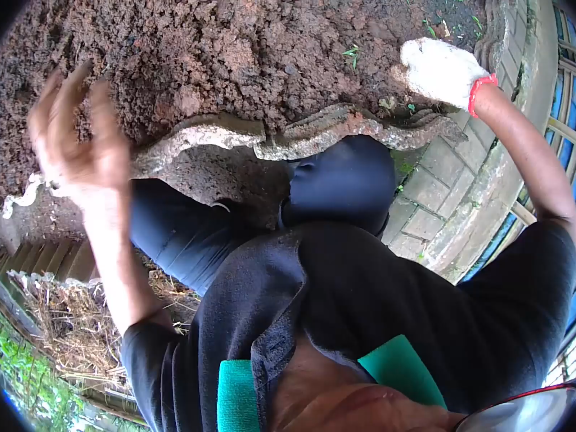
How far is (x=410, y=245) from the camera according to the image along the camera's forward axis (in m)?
0.73

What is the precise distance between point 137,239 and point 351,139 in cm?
40.2

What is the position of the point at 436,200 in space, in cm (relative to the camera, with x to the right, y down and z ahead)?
(50.3, -5.2, 62.3)

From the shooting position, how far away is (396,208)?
2.016 ft

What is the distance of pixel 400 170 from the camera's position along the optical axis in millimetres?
572

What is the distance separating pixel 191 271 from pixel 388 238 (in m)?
0.61

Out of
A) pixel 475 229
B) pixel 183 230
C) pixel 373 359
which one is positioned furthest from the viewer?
pixel 475 229

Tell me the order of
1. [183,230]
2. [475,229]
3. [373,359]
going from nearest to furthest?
[373,359]
[183,230]
[475,229]

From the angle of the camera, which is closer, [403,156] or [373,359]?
[373,359]

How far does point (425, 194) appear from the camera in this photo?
60.1cm

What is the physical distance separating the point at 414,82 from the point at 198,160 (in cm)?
50.5

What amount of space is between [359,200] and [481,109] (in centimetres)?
17.3

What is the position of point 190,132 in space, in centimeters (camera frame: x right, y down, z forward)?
(-9.3, -7.9, 18.6)

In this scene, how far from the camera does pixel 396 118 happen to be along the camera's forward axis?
0.875 feet

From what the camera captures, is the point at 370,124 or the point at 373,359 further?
the point at 370,124

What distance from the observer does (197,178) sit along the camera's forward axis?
55.6 cm

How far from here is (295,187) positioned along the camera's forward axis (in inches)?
11.35

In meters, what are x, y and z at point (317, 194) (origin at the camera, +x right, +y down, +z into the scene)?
(0.033, -0.025, 0.254)

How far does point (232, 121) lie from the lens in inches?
8.30

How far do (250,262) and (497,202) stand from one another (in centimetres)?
119.1

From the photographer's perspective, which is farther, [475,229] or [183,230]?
[475,229]

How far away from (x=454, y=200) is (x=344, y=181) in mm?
704

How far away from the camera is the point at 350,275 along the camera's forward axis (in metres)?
0.18
